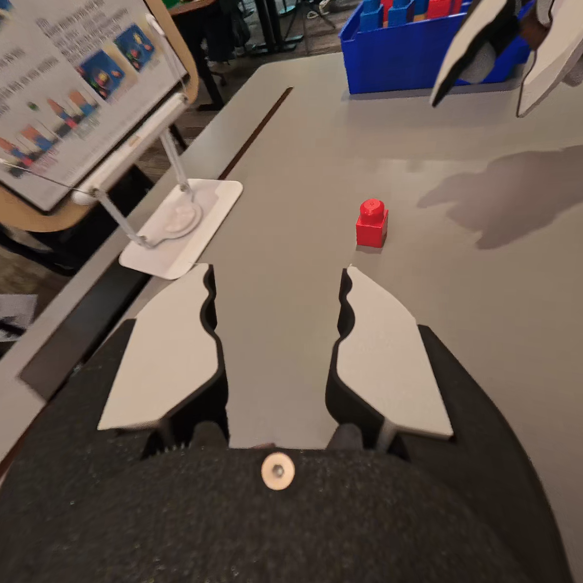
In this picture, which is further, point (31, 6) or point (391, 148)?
point (391, 148)

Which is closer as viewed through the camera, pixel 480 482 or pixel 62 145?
pixel 480 482

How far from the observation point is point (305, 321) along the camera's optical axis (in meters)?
0.323

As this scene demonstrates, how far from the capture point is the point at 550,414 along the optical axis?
0.749ft

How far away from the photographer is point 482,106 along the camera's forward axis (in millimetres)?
437

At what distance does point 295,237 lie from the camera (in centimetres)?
39.5

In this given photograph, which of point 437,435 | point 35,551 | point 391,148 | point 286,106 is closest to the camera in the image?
point 35,551

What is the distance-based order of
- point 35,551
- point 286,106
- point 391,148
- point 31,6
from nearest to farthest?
point 35,551 < point 31,6 < point 391,148 < point 286,106

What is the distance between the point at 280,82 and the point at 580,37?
0.640 meters

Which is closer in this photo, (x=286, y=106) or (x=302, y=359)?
(x=302, y=359)

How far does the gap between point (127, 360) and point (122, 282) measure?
437 millimetres

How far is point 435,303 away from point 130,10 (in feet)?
1.622

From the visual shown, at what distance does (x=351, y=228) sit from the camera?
378mm

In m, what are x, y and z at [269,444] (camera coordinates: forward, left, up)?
(0.265, 0.022, -0.150)

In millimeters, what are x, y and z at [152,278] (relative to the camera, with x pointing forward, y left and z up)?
(425, 226, 21)

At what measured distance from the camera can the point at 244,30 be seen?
2.717m

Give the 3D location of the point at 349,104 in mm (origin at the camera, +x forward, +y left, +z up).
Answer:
(541, -115, 378)

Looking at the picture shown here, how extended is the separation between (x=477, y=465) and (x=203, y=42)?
3.649 m

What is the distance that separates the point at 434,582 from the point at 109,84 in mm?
453

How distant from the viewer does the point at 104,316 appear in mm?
409

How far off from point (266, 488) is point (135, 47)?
0.473m

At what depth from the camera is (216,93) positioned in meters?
2.286

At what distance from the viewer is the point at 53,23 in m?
0.255
